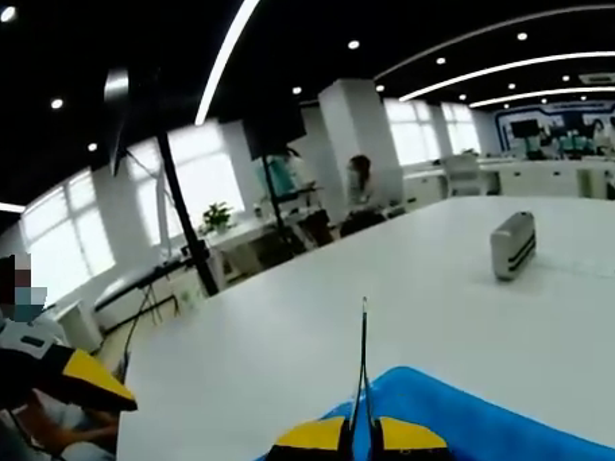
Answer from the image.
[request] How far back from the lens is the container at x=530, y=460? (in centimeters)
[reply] Approx. 6.7 cm
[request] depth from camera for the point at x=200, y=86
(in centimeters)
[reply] Approx. 321.6 cm
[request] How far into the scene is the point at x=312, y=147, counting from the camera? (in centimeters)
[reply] Approx. 475.2 cm
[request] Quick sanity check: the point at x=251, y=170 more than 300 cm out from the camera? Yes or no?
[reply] Yes
